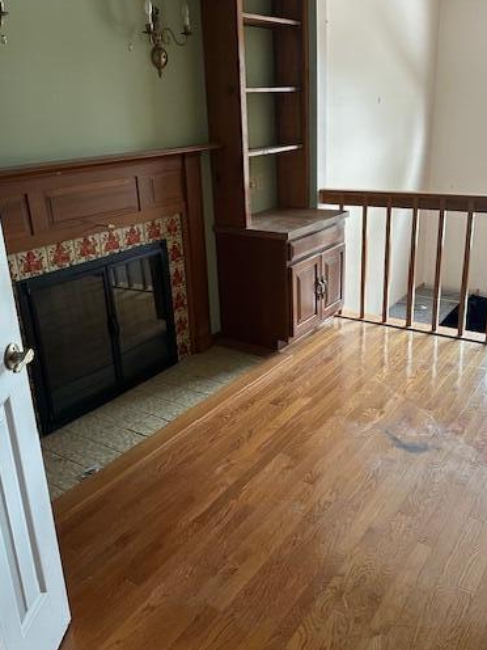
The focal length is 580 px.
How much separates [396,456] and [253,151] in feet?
6.30

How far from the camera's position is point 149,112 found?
299cm

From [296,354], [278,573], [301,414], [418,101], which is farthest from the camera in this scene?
[418,101]

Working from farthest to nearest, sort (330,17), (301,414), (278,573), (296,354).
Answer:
(330,17) > (296,354) > (301,414) > (278,573)

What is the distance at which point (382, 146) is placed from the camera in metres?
5.52

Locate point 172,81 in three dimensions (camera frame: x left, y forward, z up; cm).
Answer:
(38, 307, 131)

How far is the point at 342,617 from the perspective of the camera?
1.76 metres

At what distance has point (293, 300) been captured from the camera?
11.0ft

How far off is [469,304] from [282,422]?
15.8 feet

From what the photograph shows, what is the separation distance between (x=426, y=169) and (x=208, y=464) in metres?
5.38

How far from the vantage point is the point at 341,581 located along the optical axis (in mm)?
1894

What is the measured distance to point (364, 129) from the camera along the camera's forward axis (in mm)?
5104

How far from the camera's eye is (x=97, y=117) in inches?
107

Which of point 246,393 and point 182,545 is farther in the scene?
point 246,393

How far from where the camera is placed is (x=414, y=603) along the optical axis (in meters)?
1.80

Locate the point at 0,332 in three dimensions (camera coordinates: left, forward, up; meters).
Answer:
(0.58, 1.38, -0.02)

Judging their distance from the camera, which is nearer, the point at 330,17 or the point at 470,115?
the point at 330,17

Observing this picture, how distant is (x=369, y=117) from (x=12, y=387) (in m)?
4.57

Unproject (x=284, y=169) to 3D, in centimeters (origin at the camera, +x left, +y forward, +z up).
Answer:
(-28, 393, 106)

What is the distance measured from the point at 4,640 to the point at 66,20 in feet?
7.67

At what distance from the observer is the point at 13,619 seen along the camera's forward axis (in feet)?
4.75

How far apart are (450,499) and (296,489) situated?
59cm
